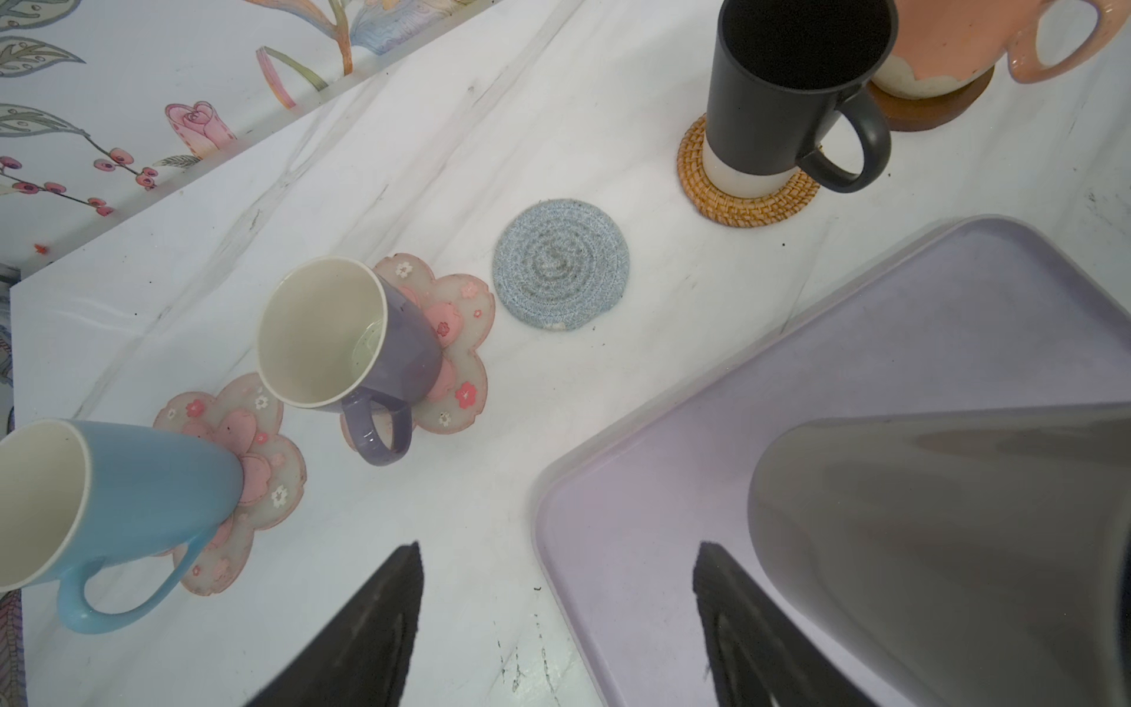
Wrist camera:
Prompt: In the real world, how wide is the grey ringed coaster at (x=559, y=262)? I need it in cm.
Response: 10.8 cm.

Prompt: Which would the camera see as farther away: the light blue cup or the brown disc?
Response: The brown disc.

